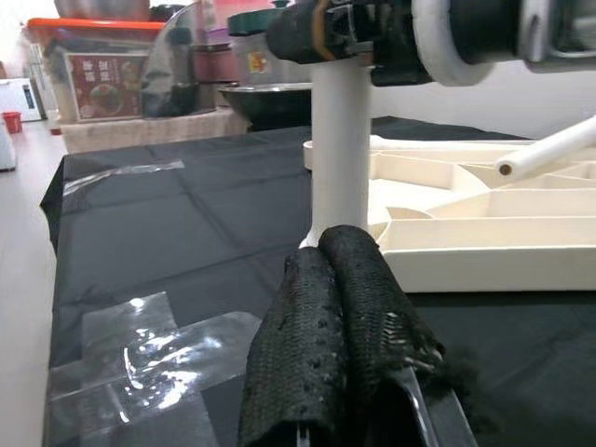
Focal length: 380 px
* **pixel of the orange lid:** (102, 24)
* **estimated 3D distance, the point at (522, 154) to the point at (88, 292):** 38.9 cm
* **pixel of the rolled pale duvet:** not in frame
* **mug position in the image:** not in the image
